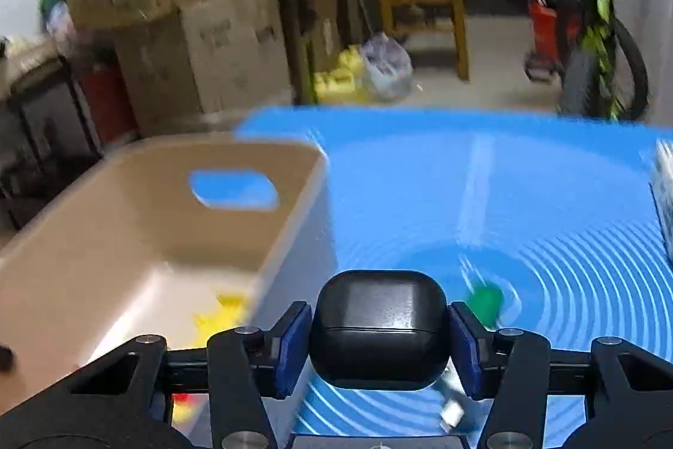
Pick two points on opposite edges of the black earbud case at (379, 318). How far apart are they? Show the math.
Physical size ≈ 3.4 cm
Edges: (379, 270), (379, 390)
Apparent size = 390 - 270 = 120 px
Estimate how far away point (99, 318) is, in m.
0.307
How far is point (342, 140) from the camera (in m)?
0.560
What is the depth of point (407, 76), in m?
1.794
